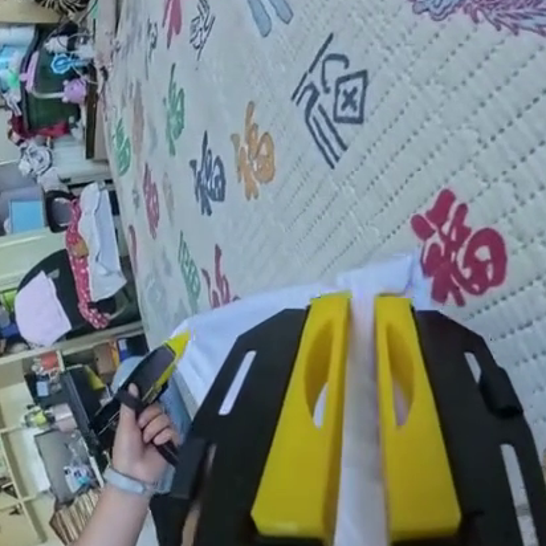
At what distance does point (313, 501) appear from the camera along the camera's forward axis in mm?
59

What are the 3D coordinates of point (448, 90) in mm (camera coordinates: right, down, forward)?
(62, -71, 121)

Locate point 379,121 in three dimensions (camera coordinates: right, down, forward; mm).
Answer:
(44, -68, 154)

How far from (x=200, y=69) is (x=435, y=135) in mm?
279

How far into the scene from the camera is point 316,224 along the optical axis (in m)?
0.210

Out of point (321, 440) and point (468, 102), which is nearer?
point (321, 440)

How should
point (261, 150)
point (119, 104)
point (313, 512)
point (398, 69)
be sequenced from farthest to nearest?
1. point (119, 104)
2. point (261, 150)
3. point (398, 69)
4. point (313, 512)

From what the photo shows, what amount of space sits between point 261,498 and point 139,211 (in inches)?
29.04

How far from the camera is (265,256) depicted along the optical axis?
0.271 m

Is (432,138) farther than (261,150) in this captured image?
No

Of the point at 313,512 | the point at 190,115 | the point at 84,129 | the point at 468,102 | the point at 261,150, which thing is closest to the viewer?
the point at 313,512

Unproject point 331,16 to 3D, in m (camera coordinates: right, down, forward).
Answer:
(0.023, -0.134, 0.169)

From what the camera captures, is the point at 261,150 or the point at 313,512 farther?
the point at 261,150

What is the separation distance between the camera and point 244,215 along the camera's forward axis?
0.957 ft

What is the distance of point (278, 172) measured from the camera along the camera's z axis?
0.236 m

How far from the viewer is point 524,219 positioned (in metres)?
0.104

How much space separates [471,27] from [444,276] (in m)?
0.097

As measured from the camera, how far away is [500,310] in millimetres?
116

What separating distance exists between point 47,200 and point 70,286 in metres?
0.415

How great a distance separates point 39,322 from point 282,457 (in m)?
1.966

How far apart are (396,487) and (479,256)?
96mm

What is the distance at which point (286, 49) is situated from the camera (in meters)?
0.208

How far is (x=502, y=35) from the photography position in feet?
0.319
